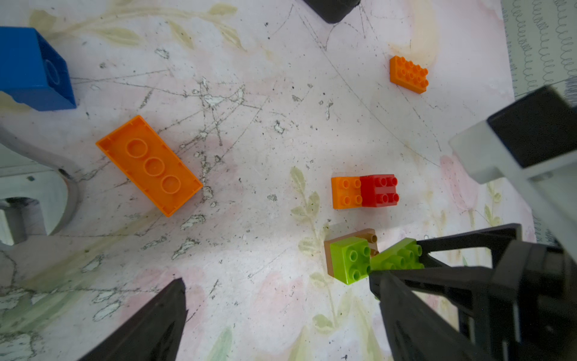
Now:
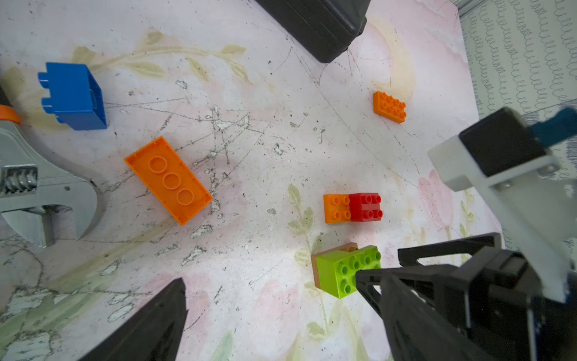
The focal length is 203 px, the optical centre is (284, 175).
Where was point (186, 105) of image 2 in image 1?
[168, 78]
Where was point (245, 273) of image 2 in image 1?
[243, 266]
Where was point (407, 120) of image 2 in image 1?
[429, 90]
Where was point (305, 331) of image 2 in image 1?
[311, 324]
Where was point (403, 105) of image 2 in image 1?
[425, 71]
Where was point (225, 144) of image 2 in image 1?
[217, 122]
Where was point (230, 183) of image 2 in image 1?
[224, 168]
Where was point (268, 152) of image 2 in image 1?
[267, 131]
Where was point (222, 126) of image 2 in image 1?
[212, 102]
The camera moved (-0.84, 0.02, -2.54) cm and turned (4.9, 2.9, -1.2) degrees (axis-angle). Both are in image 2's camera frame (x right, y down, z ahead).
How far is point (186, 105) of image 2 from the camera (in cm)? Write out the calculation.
In image 1: (168, 78)
Lens distortion: small
Corrected for the turn = (168, 78) rotated by (-4.9, -2.9, 1.2) degrees = (161, 94)
Shift in x = 161 − 186 = -25 px
Pixels from centre = 161 − 284 = -123 px
Depth = (focal length × move right − pixels from centre × move ahead) / shift = (203 × (-0.84) − (-123) × (-2.54)) / (-25) = (-170.52 − 312.42) / (-25) = -482.94 / (-25) = 19.3 cm
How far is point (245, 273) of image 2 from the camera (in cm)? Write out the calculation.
In image 1: (243, 266)
Lens distortion: small, but non-square pixels can throw off triangulation
Depth by eye ≈ 19.1 cm
